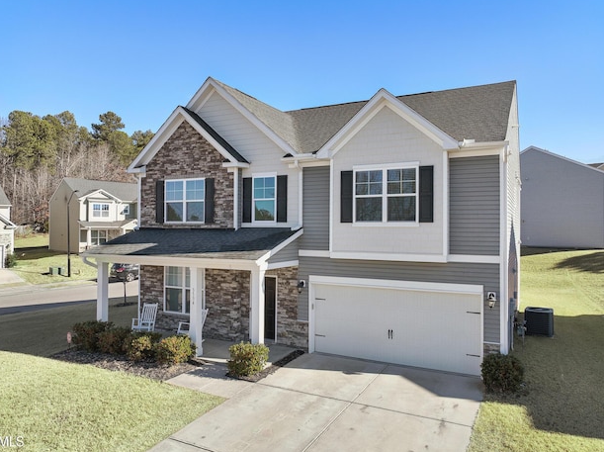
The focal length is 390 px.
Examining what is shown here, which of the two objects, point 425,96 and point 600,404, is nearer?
point 600,404

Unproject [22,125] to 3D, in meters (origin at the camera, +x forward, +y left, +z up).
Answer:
(55.72, 39.34, 14.19)

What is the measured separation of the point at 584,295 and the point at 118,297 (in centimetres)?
2666

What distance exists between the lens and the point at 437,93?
1441 centimetres

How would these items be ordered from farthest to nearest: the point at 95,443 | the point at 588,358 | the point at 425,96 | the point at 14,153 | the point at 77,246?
the point at 14,153 > the point at 77,246 > the point at 425,96 > the point at 588,358 > the point at 95,443

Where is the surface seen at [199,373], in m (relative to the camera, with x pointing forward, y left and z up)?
(10.36, 2.69, -3.86)

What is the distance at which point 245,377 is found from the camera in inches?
395

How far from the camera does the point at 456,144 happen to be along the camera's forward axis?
33.4 feet

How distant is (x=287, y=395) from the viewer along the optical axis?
29.8 ft

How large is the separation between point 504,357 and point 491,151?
16.9 ft

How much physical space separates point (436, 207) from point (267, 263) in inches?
192

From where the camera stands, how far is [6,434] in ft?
22.6

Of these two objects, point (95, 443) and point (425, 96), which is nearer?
point (95, 443)

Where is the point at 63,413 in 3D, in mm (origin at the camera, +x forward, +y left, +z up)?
(7667, 4612, -3637)

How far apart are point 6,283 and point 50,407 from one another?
26334 millimetres

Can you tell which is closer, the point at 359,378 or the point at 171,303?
the point at 359,378

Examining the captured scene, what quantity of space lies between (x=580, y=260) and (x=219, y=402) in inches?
1186

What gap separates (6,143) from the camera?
5627 centimetres

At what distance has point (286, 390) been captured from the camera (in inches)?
368

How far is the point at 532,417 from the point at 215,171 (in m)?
11.4

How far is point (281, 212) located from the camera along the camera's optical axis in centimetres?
1332

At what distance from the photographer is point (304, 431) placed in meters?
7.39

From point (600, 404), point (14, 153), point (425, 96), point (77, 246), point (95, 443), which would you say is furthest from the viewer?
point (14, 153)
